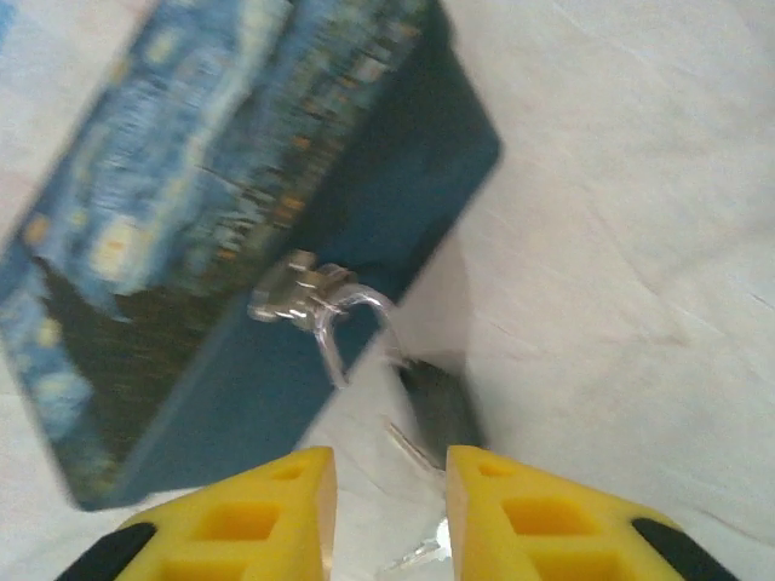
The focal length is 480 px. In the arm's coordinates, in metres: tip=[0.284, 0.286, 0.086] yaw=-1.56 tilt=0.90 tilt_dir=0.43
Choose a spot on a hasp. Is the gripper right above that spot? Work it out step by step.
Hasp: at (287, 295)
Where the gripper would land: (493, 464)
Gap right in the image ≈ -0.036 m
Gap up in the image ≈ 0.045 m
Image right, in the arm's axes = (cos(yaw), sin(yaw)) = (cos(-1.56), sin(-1.56)) = (0.011, -1.000)
Image up, in the arm's axes = (-sin(yaw), cos(yaw)) = (1.000, 0.011)
Move = gap right × image right + gap up × image up = -0.036 × (0.011, -1.000) + 0.045 × (1.000, 0.011) = (0.045, 0.036) m
Goal = tip + move = (0.284, 0.286) + (0.045, 0.036) = (0.329, 0.322) m
Distance to move = √(0.045² + 0.036²) = 0.058 m
Lined up (within 0.02 m)? 0.058 ≥ 0.02, so no
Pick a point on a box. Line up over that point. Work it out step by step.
Box: at (183, 241)
Where the gripper would land: (493, 464)
Gap right in the image ≈ -0.063 m
Gap up in the image ≈ 0.063 m
Image right, in the arm's axes = (cos(yaw), sin(yaw)) = (cos(-1.56), sin(-1.56)) = (0.011, -1.000)
Image up, in the arm's axes = (-sin(yaw), cos(yaw)) = (1.000, 0.011)
Move = gap right × image right + gap up × image up = -0.063 × (0.011, -1.000) + 0.063 × (1.000, 0.011) = (0.062, 0.064) m
Goal = tip + move = (0.284, 0.286) + (0.062, 0.064) = (0.346, 0.350) m
Distance to move = √(0.062² + 0.064²) = 0.089 m
Lined up before moving (within 0.02 m)? 0.089 ≥ 0.02, so no
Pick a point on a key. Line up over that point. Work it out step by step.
Key: at (412, 557)
Where the gripper would land: (493, 464)
Gap right in the image ≈ -0.030 m
Gap up in the image ≈ -0.029 m
Image right, in the arm's axes = (cos(yaw), sin(yaw)) = (cos(-1.56), sin(-1.56)) = (0.011, -1.000)
Image up, in the arm's axes = (-sin(yaw), cos(yaw)) = (1.000, 0.011)
Move = gap right × image right + gap up × image up = -0.030 × (0.011, -1.000) + (-0.029) × (1.000, 0.011) = (-0.029, 0.030) m
Goal = tip + move = (0.284, 0.286) + (-0.029, 0.030) = (0.255, 0.316) m
Distance to move = √((-0.029)² + 0.030²) = 0.042 m
Lined up before moving (within 0.02 m)? 0.042 ≥ 0.02, so no
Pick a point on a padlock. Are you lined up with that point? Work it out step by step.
Padlock: at (443, 407)
Where the gripper would land: (493, 464)
Gap right in the image ≈ -0.013 m
Gap up in the image ≈ 0.019 m
Image right, in the arm's axes = (cos(yaw), sin(yaw)) = (cos(-1.56), sin(-1.56)) = (0.011, -1.000)
Image up, in the arm's axes = (-sin(yaw), cos(yaw)) = (1.000, 0.011)
Move = gap right × image right + gap up × image up = -0.013 × (0.011, -1.000) + 0.019 × (1.000, 0.011) = (0.019, 0.013) m
Goal = tip + move = (0.284, 0.286) + (0.019, 0.013) = (0.303, 0.299) m
Distance to move = √(0.019² + 0.013²) = 0.023 m
Lined up (within 0.02 m)? 0.023 ≥ 0.02, so no
